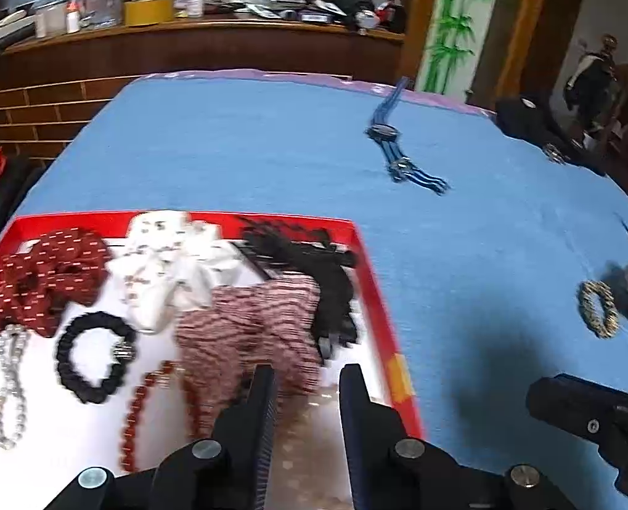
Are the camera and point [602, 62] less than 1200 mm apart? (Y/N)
N
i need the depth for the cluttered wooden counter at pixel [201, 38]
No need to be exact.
650 mm
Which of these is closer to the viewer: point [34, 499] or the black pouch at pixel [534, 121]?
Point [34, 499]
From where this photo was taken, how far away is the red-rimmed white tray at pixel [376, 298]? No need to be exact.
227 mm
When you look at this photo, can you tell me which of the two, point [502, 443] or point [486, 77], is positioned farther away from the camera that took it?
Point [486, 77]
